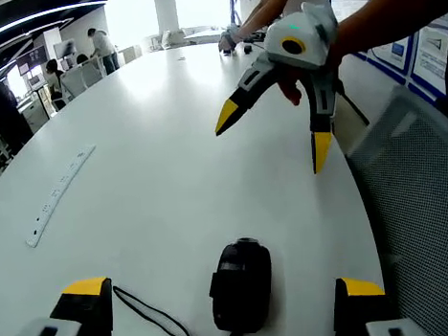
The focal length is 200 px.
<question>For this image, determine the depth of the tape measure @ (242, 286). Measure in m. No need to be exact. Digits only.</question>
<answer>0.13</answer>
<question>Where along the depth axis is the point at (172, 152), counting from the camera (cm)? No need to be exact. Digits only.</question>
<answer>38</answer>
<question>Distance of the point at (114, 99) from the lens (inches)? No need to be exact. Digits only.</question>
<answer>28</answer>
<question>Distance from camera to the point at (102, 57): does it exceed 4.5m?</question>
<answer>No.</answer>
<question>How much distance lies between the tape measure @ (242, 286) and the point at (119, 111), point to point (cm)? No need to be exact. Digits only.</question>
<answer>65</answer>
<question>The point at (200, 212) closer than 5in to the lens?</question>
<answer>No.</answer>
